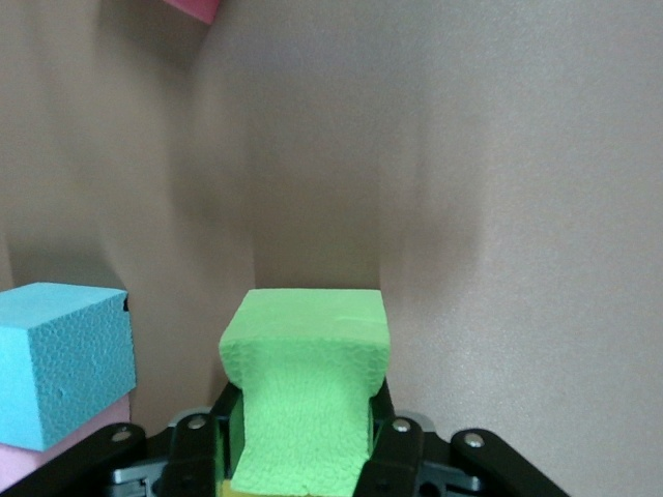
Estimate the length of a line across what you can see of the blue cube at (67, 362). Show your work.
Actual span ≈ 7.8 cm
Opposite edges: (67, 285), (67, 436)
Apparent span = 436 − 285 = 151 px
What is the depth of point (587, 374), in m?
0.17
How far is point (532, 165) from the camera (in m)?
0.16
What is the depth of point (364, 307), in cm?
16.2
